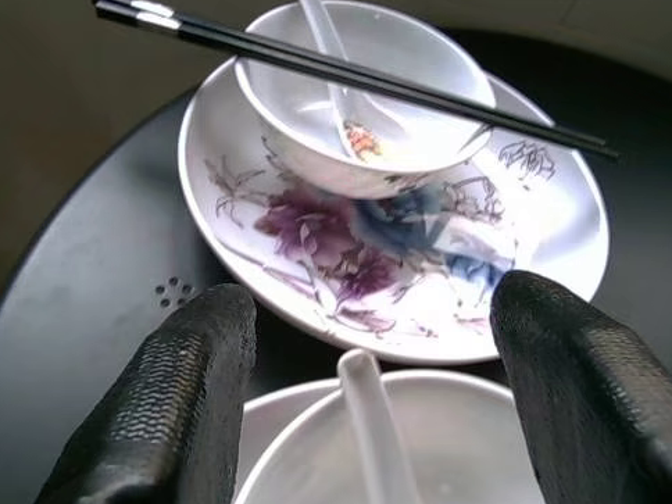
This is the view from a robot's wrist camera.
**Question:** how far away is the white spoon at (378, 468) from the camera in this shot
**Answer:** 178 mm

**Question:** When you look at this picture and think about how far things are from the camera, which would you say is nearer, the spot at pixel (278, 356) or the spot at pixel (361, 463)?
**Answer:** the spot at pixel (361, 463)

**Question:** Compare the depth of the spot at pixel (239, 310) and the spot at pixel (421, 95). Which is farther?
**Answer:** the spot at pixel (421, 95)

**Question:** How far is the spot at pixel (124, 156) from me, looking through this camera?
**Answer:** 295 mm

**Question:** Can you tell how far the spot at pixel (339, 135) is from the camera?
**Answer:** 308 mm

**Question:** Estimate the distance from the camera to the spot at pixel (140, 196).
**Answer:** 281 mm

